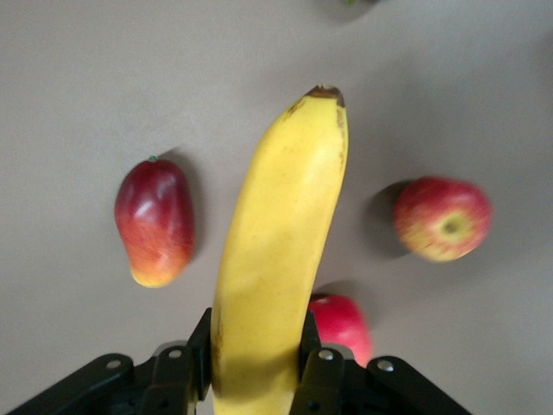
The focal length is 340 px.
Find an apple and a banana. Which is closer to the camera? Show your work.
Apple: at (442, 213), depth ≈ 27.1 cm
Banana: at (289, 194), depth ≈ 11.0 cm
Compare the depths: 11.0 < 27.1
Answer: banana
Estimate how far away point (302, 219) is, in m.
0.11
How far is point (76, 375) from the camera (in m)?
0.10
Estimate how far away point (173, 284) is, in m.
0.36
